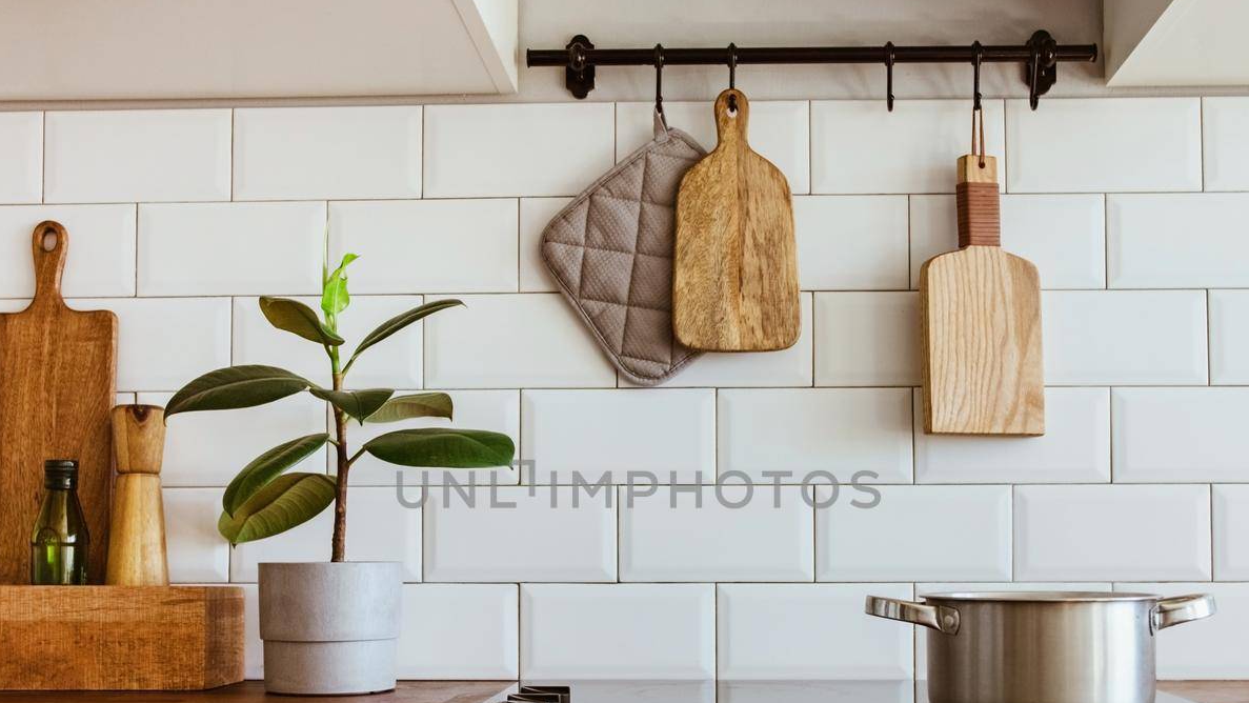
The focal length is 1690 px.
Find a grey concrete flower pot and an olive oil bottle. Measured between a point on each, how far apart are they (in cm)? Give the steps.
Grey concrete flower pot: pixel (330, 627), depth ≈ 153.7 cm
Olive oil bottle: pixel (61, 529), depth ≈ 166.5 cm
Gap across the image ≈ 30.1 cm
Depth gap = 166.5 − 153.7 = 12.8 cm
Total distance = √(gap across the image² + depth gap²) = √(30.1² + 12.8²) = 32.7 cm
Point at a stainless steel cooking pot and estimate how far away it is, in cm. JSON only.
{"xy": [1043, 656], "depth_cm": 126.7}
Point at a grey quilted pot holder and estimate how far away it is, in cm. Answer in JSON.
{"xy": [628, 257], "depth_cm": 169.2}
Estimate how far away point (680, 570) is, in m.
1.699
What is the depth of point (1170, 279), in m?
1.695
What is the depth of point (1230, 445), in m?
1.684
